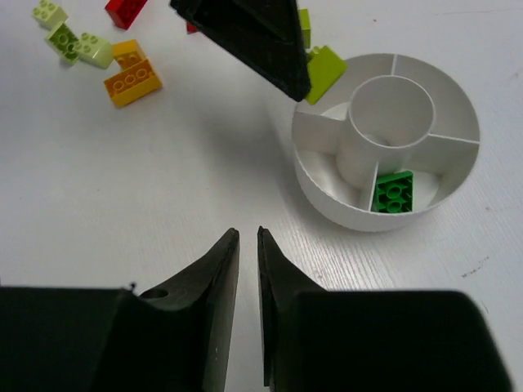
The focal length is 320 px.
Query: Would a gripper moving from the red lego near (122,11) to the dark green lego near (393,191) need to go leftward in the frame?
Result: no
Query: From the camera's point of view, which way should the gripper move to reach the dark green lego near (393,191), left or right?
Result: right
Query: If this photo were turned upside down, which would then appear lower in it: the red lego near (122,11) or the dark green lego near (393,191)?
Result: the red lego
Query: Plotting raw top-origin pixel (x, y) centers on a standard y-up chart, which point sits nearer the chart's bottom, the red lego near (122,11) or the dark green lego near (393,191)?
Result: the red lego
